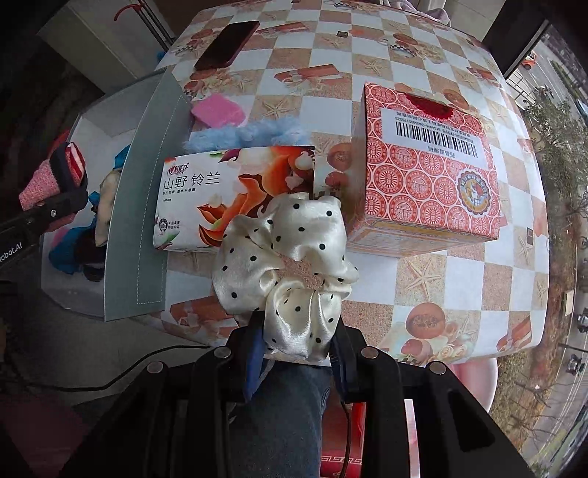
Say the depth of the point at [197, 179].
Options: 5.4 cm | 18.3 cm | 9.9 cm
18.3 cm
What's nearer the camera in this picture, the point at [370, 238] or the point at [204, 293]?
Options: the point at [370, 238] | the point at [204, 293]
the point at [370, 238]
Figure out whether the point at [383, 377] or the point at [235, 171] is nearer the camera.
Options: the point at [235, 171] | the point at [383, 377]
the point at [383, 377]
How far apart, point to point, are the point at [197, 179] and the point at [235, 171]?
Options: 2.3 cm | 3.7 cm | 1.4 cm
3.7 cm
